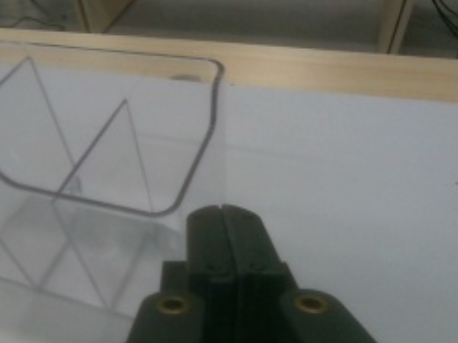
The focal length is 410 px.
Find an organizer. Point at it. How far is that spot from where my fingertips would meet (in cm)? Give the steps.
Where the fingertips would meet: at (215, 234), depth ~ 11.2 cm
Organizer: at (49, 144), depth ~ 20.3 cm
Ahead = object depth - fingertip depth = 20.3 - 11.2 = 9.1 cm
Right of the fingertips ~ -7.6 cm
Down from the fingertips ~ -4.0 cm
Total distance = sqrt(ahead**2 + right**2 + down**2) = sqrt(9.1**2 + (-7.6)**2 + (-4.0)**2) = 12.5 cm
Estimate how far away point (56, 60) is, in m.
0.168
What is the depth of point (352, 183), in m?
0.234
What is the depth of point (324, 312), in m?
0.067
